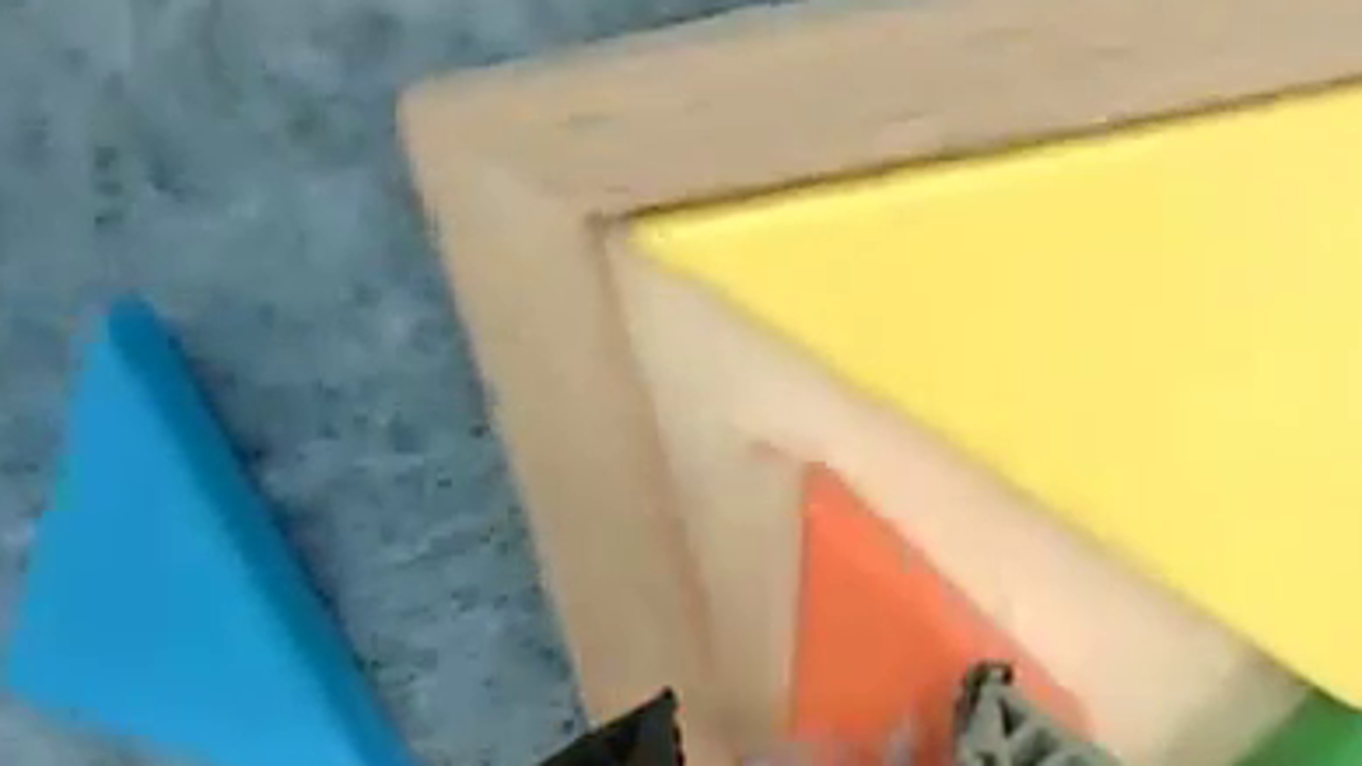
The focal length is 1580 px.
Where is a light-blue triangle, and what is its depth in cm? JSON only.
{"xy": [194, 603], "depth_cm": 12.1}
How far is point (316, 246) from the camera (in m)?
0.117
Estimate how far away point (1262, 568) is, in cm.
11.9
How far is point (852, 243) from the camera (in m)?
0.107
